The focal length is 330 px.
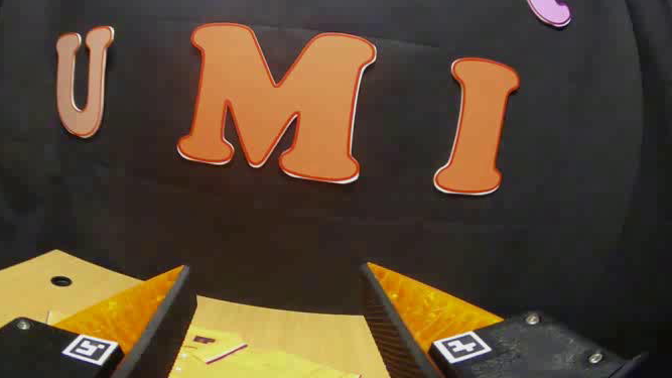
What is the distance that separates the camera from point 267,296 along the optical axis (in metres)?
0.678

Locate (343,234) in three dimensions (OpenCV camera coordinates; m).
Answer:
(0.016, 0.102, 0.638)

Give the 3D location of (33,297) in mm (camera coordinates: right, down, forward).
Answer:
(-547, 290, 391)

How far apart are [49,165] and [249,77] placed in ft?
1.799

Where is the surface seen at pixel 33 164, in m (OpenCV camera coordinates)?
(-0.705, -0.021, 0.522)

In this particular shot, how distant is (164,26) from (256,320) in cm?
70.6

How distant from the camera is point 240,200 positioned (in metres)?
0.601

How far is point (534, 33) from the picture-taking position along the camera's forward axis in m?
0.548

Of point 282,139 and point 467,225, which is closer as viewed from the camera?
point 282,139

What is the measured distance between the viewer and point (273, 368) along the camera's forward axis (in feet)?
1.496

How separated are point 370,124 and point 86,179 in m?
0.621

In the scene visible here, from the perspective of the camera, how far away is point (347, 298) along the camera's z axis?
27.30 inches

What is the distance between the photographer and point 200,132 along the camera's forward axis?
0.554 m

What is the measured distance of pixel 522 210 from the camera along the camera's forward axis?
662 millimetres

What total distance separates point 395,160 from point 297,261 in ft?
0.975

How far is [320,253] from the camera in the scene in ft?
2.131

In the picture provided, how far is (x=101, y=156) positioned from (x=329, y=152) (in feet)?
1.580

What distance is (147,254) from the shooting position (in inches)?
24.77

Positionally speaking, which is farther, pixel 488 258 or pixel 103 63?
pixel 488 258

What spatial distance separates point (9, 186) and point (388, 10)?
97.3 centimetres

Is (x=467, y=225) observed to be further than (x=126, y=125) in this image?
Yes
